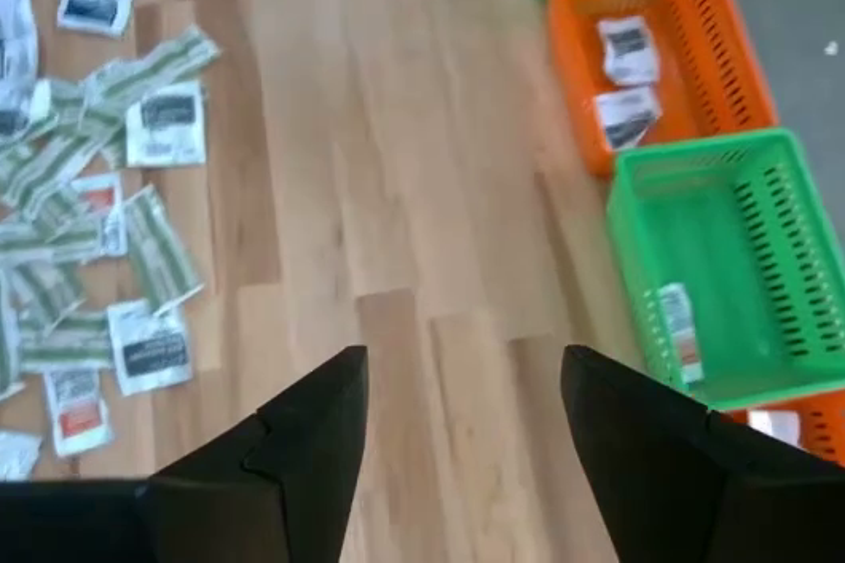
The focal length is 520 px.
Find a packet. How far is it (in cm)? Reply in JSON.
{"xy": [147, 337], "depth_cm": 31.9}
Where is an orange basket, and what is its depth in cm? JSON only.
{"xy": [713, 94], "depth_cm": 35.0}
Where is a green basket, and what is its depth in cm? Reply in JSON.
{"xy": [721, 228], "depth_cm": 34.9}
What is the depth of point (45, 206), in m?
0.338
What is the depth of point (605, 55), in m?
0.378
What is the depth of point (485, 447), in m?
0.314
